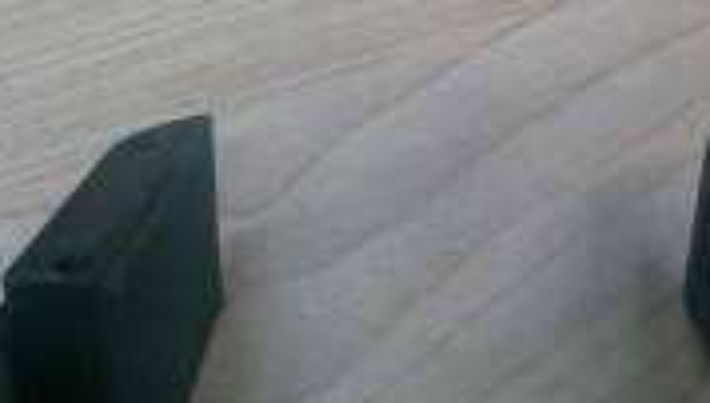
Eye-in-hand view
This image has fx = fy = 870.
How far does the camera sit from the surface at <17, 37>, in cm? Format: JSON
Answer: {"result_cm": 12.6}
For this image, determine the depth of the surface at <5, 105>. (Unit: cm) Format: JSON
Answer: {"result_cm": 12.1}
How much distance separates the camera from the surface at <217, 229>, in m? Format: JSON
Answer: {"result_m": 0.106}
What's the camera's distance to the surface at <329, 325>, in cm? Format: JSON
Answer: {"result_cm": 10.6}
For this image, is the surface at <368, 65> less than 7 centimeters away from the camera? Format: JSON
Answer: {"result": false}
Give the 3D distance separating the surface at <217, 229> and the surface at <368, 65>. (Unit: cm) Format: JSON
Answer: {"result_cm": 3.4}
